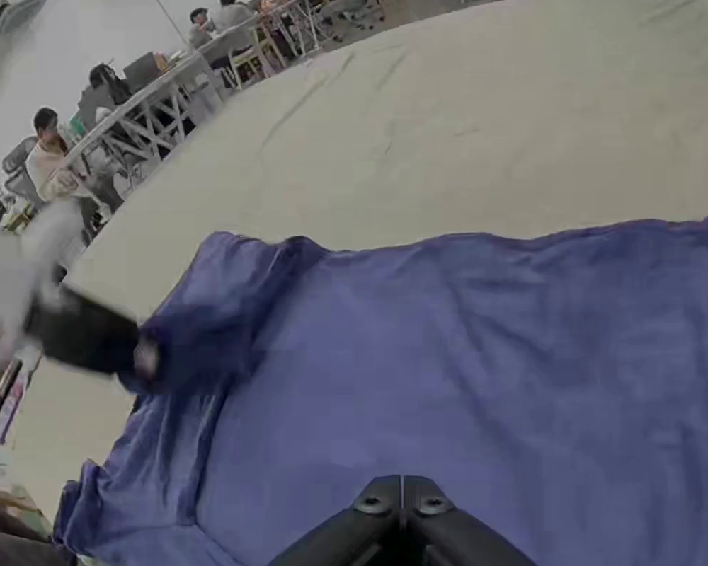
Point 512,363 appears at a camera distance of 9.4 inches.
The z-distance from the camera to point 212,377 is 13.3 inches.
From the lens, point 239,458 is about 11.1 inches away.
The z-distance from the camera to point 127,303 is 23.6 inches.
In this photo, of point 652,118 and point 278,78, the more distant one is point 278,78.
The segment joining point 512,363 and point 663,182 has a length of 8.6 inches.
